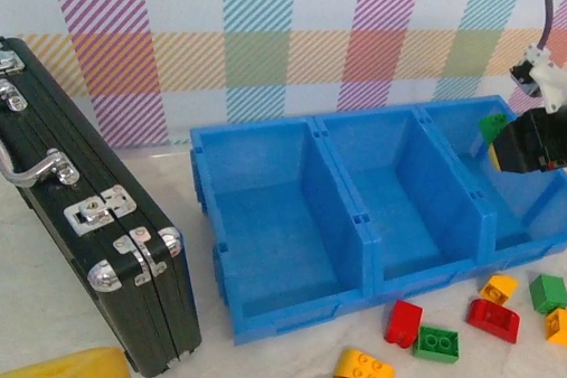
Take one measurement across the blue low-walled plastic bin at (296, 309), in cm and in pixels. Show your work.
Physical size ≈ 24.9 cm
Edge pixels: (368, 111), (414, 295)
Apparent size = √((414 − 368)² + (295 − 111)²) = 190 px
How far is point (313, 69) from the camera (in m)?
0.648
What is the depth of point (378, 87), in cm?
71.4
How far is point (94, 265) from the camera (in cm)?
28.2
